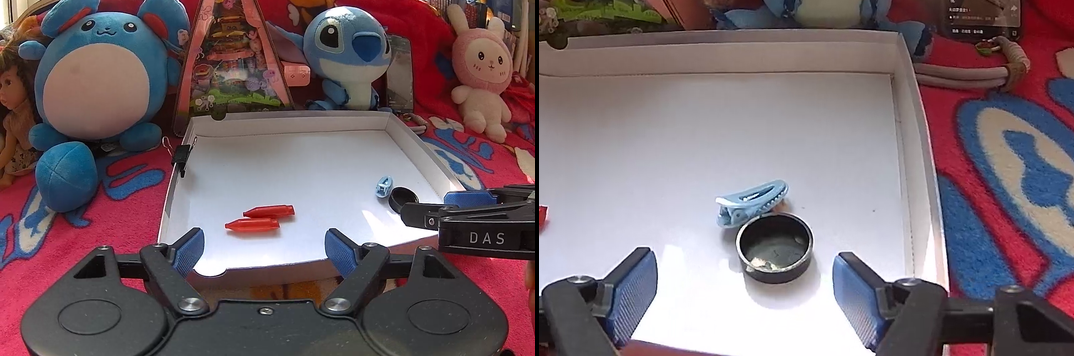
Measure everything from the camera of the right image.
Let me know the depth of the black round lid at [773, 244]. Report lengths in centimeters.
20.9cm
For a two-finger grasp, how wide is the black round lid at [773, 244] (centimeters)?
3.4cm
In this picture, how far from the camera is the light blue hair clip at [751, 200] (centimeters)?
22.0cm
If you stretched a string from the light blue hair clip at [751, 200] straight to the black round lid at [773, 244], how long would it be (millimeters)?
24mm
